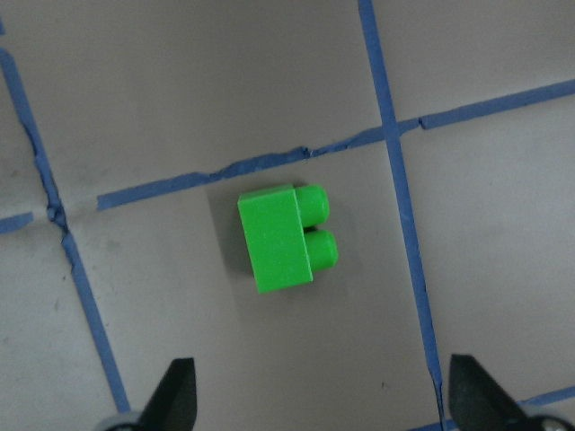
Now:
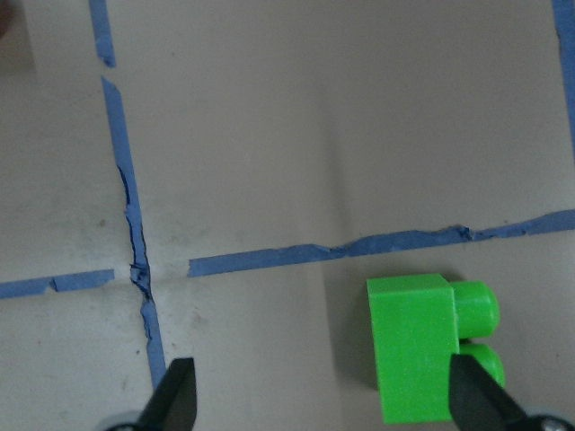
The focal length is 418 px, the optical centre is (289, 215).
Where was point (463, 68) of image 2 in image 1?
[292, 26]
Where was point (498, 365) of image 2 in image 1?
[332, 242]
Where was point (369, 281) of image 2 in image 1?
[241, 195]
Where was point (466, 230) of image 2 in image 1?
[306, 149]
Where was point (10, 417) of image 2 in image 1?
out of view
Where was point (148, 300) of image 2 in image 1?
[67, 233]
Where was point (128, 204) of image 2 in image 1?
[36, 154]
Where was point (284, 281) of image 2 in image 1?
[177, 204]
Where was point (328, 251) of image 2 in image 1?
[208, 176]
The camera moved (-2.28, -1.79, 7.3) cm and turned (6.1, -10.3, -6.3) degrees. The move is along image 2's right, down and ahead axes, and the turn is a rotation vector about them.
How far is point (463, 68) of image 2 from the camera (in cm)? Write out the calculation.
In image 1: (292, 26)
Lens distortion: small
Without the rotation = (292, 26) rotated by (-6.1, 10.3, 6.3) degrees = (384, 79)
Disparity in x = 384 - 463 = -79 px
Pixels from centre = 384 - 289 = 95 px
Depth = (focal length * move right - pixels from centre * move ahead) / disparity = (418 * (-2.28) - 95 * 7.3) / (-79) = (-953.04 - 693.5) / (-79) = -1646.54 / (-79) = 20.8 cm
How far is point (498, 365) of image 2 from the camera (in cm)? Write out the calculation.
In image 1: (332, 242)
Lens distortion: small
Without the rotation = (332, 242) rotated by (-6.1, 10.3, 6.3) degrees = (405, 298)
Disparity in x = 405 - 498 = -93 px
Pixels from centre = 405 - 289 = 116 px
Depth = (focal length * move right - pixels from centre * move ahead) / disparity = (418 * (-2.28) - 116 * 7.3) / (-93) = (-953.04 - 846.8) / (-93) = -1799.84 / (-93) = 19.4 cm
